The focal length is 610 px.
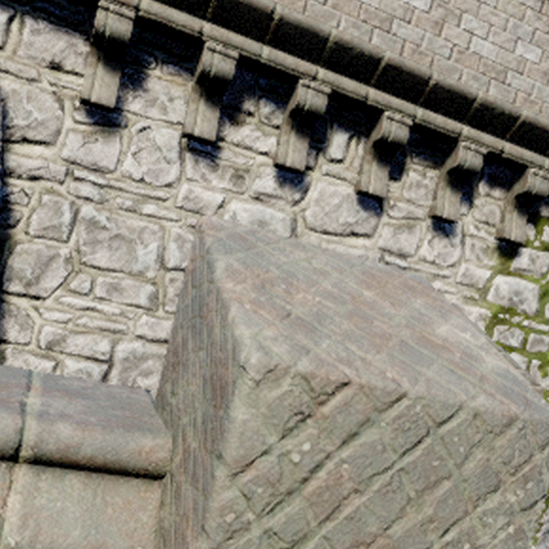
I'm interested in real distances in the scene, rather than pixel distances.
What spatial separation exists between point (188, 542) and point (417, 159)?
6026mm

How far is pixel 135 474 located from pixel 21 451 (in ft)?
1.50

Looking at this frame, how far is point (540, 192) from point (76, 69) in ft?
17.4

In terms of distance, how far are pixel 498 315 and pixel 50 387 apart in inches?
247

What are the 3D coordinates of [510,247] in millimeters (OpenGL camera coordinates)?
(2914, 278, -7747)

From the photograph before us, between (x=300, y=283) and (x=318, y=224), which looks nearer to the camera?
(x=300, y=283)

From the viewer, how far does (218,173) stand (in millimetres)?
6439

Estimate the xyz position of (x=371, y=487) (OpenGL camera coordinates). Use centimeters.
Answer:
(34, -75, -203)

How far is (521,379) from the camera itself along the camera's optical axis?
8.38 ft

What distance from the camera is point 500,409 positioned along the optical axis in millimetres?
2227

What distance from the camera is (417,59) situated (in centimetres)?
675

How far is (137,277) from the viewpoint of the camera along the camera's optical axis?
618 centimetres

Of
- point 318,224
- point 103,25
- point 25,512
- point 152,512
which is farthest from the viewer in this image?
point 318,224

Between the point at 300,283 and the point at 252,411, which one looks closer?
the point at 252,411

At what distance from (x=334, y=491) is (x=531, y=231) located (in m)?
6.69

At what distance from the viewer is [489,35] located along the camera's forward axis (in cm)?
704

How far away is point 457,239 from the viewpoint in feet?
24.5

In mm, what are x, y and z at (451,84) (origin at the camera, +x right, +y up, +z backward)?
(1860, 1947, -6827)

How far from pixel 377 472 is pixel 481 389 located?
56 cm

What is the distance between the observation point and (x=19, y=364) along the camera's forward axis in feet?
19.0

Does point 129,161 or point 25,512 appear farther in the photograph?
point 129,161

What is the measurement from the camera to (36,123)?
582 cm

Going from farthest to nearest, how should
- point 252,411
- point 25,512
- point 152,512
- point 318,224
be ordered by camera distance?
point 318,224, point 152,512, point 25,512, point 252,411
